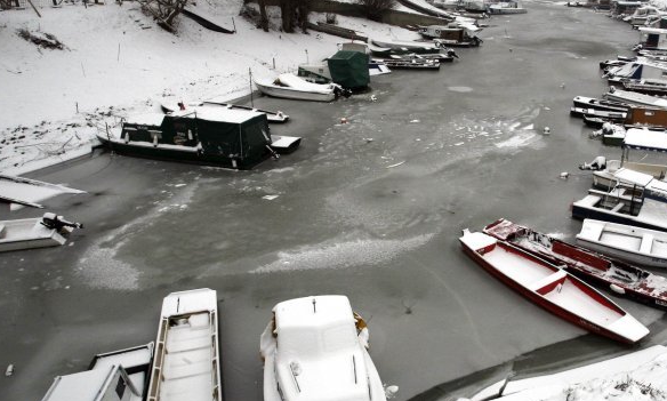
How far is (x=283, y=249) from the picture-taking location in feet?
47.6

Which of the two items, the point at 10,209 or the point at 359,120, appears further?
the point at 359,120

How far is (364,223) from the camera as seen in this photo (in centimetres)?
1561

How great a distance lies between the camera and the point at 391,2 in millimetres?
50035

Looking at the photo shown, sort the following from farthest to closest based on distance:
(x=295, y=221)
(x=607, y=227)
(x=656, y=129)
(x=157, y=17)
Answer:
(x=157, y=17), (x=656, y=129), (x=295, y=221), (x=607, y=227)

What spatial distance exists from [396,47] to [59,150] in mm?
26382

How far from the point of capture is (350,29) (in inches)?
1741

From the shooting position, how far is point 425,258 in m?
13.6

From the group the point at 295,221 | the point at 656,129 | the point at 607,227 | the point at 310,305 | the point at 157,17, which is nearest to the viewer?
the point at 310,305

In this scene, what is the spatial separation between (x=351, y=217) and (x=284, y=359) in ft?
24.7

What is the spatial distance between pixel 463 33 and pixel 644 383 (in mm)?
39906

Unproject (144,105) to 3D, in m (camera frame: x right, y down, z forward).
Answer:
(-8.74, -4.41, 27.36)

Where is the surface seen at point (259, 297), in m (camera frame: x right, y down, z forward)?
(-1.65, 2.30, 12.56)

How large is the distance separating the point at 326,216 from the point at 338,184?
2.46 m

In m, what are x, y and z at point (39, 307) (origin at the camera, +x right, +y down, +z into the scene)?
(-6.47, 2.47, 12.92)

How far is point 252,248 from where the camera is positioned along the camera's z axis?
1468cm

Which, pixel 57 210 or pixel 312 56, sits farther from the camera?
pixel 312 56

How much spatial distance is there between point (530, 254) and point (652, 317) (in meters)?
3.19

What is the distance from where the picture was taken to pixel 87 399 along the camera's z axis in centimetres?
794

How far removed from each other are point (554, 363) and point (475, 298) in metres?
2.58

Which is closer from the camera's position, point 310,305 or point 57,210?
point 310,305

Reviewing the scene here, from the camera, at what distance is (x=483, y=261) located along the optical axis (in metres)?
12.7

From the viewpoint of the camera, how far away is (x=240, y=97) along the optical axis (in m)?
29.9
